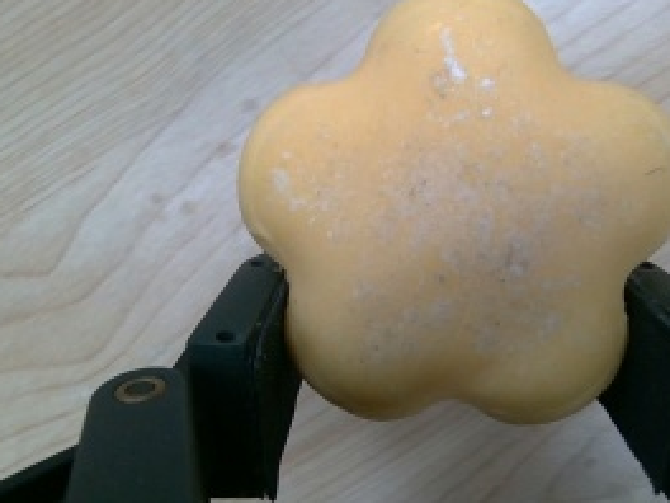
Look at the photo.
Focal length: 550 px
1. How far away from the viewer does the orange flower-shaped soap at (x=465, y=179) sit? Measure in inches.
The distance between the lens and the orange flower-shaped soap at (x=465, y=179) is 3.0 in.
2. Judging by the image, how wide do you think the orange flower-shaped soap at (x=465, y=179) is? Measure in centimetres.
The breadth of the orange flower-shaped soap at (x=465, y=179) is about 6.3 cm.
